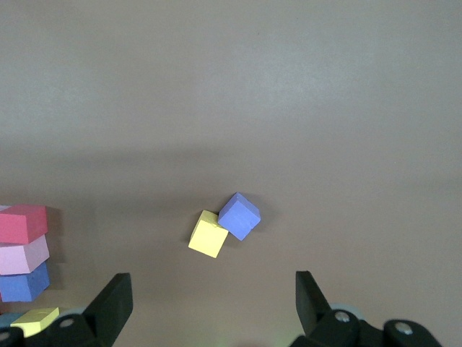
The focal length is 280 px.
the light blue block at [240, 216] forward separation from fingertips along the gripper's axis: 0.36 meters
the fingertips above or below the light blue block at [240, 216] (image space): below
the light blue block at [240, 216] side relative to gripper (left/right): right
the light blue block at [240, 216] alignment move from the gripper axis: right: 0.03 meters; down: 0.06 meters
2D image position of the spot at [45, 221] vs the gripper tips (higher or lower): higher
